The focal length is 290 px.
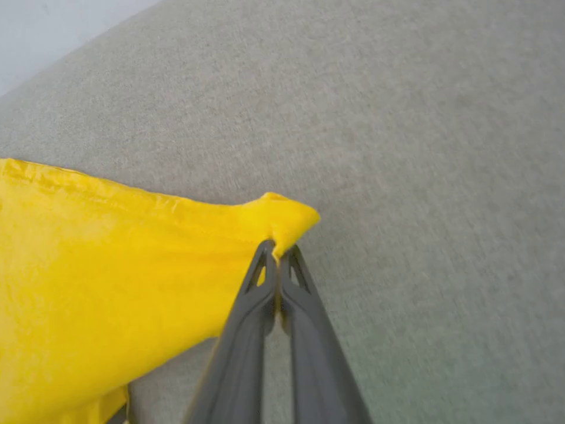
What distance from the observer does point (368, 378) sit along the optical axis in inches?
4.91

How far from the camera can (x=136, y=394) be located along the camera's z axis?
0.473 feet

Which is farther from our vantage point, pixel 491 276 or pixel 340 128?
pixel 340 128

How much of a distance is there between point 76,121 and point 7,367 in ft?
0.573

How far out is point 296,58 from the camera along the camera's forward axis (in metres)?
0.186

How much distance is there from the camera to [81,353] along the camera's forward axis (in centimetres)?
14.4

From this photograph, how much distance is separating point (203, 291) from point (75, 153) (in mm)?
159

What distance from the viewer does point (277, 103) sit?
0.177m

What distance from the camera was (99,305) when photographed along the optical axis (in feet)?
0.493

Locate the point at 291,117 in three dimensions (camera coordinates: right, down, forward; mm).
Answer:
(5, -56, 171)

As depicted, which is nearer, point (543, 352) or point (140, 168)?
point (543, 352)

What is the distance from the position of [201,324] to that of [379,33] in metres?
0.195

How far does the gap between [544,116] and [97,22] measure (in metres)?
0.506

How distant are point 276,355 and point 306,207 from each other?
0.070 metres

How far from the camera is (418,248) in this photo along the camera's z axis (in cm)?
13.4

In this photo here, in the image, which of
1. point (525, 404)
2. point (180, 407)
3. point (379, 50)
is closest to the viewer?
point (525, 404)

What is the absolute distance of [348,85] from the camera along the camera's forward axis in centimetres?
17.0

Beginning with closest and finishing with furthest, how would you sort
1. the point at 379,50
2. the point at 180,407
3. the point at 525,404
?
the point at 525,404
the point at 180,407
the point at 379,50

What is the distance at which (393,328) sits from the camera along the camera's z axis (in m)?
0.127

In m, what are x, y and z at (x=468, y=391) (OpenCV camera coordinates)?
(0.075, 0.073, 0.116)

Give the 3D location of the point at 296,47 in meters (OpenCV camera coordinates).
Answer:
(0.009, -0.108, 0.189)

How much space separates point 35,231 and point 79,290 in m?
0.059
